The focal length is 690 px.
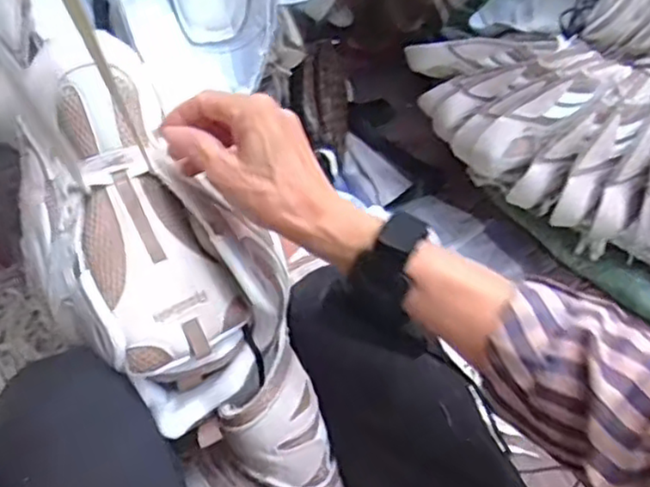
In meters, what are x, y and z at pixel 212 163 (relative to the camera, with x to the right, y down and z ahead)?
(-0.067, -0.048, 0.406)

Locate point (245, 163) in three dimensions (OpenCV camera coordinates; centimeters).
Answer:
(-4.6, -4.6, 39.3)

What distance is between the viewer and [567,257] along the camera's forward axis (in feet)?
3.403

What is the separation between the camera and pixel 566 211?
0.898 meters

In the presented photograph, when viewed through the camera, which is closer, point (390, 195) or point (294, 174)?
point (294, 174)

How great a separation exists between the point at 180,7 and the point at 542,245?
659mm

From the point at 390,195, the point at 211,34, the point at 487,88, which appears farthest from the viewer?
the point at 390,195

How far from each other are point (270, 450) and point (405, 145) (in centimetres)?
87.0

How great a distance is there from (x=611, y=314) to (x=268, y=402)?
0.717ft

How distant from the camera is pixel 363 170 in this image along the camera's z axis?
1130 millimetres

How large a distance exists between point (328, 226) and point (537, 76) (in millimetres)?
612

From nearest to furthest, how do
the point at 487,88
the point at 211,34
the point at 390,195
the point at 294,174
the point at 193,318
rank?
the point at 294,174 < the point at 193,318 < the point at 211,34 < the point at 487,88 < the point at 390,195

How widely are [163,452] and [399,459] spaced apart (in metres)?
0.156

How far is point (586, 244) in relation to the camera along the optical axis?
40.47 inches

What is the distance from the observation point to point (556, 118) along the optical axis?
0.878 meters

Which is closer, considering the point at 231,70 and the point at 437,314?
the point at 437,314

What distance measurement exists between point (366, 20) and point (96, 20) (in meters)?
0.587

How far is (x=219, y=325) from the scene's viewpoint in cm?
44.3

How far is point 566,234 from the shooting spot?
102.8cm

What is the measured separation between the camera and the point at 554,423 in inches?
13.73

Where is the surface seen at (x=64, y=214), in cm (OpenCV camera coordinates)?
(-16.4, -1.9, 43.2)

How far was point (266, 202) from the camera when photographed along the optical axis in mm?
387

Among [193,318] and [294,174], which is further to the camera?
[193,318]
